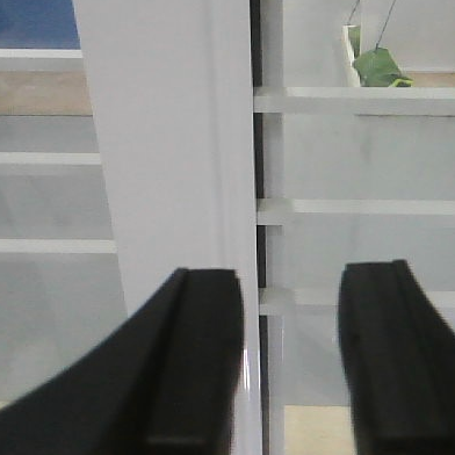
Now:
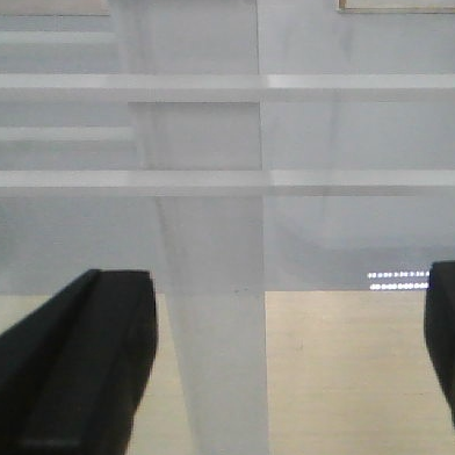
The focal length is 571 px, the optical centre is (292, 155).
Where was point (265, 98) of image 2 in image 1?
[288, 221]
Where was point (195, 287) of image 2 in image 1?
hidden
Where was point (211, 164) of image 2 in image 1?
hidden
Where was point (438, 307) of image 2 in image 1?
on the gripper
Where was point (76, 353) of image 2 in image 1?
on the gripper
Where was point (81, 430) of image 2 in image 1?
on the gripper
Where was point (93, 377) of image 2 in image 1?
on the gripper
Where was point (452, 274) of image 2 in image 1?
on the gripper
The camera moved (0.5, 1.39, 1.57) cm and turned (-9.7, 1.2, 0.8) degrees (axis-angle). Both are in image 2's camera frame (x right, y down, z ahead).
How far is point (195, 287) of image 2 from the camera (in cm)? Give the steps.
In image 1: hidden, so can't triangulate
Depth ~ 47.0 cm
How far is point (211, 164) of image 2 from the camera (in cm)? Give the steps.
In image 1: hidden, so can't triangulate
Depth ~ 37.3 cm
